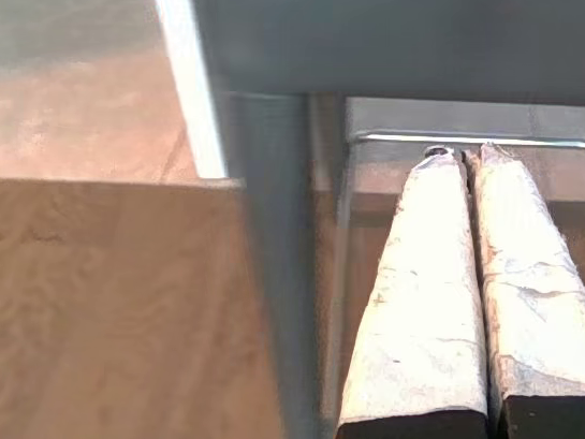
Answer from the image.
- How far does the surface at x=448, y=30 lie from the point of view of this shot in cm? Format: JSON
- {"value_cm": 33.2}
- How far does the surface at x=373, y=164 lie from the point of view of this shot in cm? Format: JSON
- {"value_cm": 113.7}
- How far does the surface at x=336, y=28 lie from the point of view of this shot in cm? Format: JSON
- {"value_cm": 34.3}
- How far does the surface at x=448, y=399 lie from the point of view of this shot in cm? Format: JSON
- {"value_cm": 7.4}
